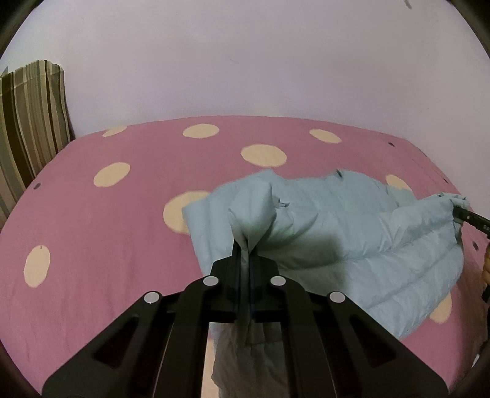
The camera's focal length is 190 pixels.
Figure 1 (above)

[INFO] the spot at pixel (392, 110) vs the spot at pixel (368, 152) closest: spot at pixel (368, 152)
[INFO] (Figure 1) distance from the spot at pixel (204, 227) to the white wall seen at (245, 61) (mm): 592
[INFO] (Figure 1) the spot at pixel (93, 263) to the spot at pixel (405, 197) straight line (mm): 637
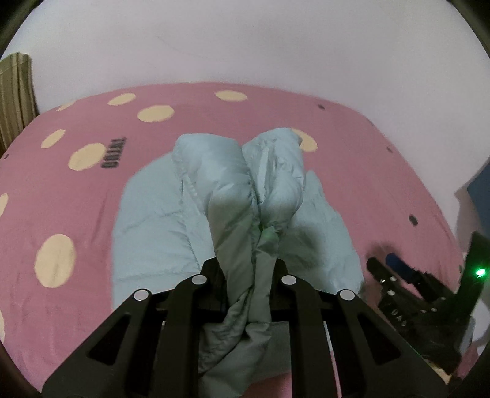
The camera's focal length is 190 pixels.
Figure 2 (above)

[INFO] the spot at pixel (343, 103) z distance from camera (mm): 818
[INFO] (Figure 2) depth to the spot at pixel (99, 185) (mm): 272
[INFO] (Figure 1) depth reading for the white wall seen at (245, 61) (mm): 532
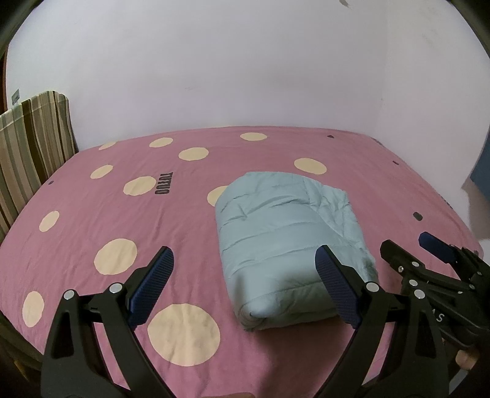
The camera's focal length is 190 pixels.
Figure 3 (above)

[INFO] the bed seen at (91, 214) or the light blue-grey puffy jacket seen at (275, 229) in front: light blue-grey puffy jacket
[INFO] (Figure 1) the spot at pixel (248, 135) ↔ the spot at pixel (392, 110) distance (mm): 777
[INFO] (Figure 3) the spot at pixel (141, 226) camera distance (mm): 369
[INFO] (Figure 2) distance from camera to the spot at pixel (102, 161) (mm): 309
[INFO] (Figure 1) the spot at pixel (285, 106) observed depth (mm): 654
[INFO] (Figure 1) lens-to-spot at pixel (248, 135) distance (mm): 523
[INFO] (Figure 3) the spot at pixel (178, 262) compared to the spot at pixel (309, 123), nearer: spot at pixel (178, 262)
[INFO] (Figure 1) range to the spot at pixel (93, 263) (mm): 209
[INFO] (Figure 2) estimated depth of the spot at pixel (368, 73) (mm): 668
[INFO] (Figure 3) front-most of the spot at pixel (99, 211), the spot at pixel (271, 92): spot at pixel (99, 211)
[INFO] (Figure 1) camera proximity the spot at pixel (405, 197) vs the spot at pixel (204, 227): spot at pixel (204, 227)
